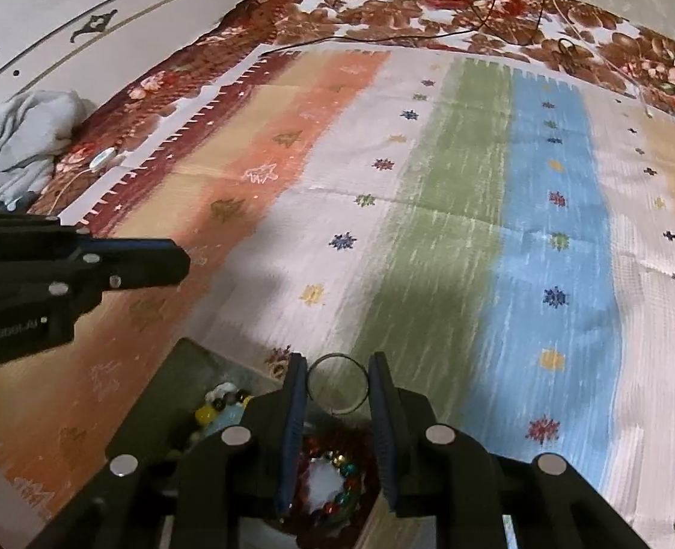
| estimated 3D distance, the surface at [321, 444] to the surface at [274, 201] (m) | 0.244 |
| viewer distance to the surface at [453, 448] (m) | 0.072 |
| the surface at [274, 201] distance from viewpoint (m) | 0.371 |
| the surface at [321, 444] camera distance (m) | 0.217 |
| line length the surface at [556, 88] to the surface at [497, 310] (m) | 0.457 |
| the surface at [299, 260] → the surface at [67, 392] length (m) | 0.248 |
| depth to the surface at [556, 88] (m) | 0.472 |
